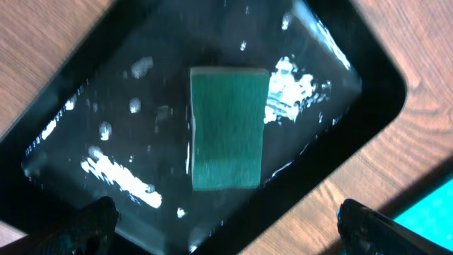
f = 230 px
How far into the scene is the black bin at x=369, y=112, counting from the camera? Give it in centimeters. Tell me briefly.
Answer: The black bin at x=369, y=112 sits 18.7 cm from the camera.
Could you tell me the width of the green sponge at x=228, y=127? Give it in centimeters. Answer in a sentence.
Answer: The estimated width of the green sponge at x=228, y=127 is 5.3 cm.
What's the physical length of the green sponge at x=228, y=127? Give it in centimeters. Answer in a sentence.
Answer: End to end, the green sponge at x=228, y=127 spans about 9.3 cm.
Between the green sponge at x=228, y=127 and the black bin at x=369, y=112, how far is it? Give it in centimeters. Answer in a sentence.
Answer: The black bin at x=369, y=112 and the green sponge at x=228, y=127 sit about 11.8 cm from each other.
